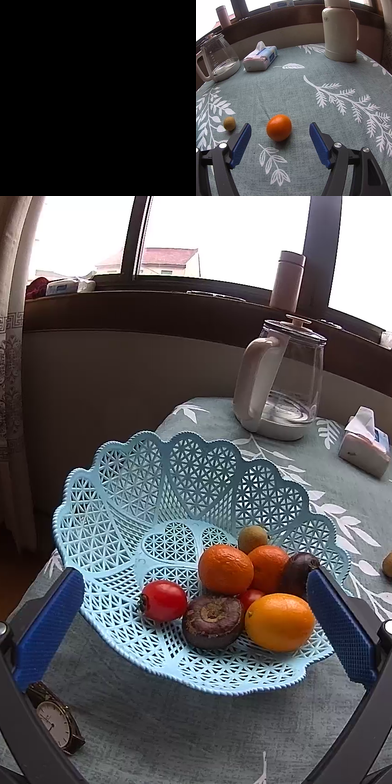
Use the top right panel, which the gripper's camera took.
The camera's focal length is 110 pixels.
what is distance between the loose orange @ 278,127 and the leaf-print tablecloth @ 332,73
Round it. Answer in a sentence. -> That's roughly 0.20 metres.
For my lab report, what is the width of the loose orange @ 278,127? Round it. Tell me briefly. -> About 0.04 metres across.
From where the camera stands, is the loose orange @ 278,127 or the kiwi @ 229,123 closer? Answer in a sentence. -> Pretty sure it's the loose orange.
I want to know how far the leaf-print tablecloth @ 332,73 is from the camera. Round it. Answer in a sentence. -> Its depth is about 0.25 metres.
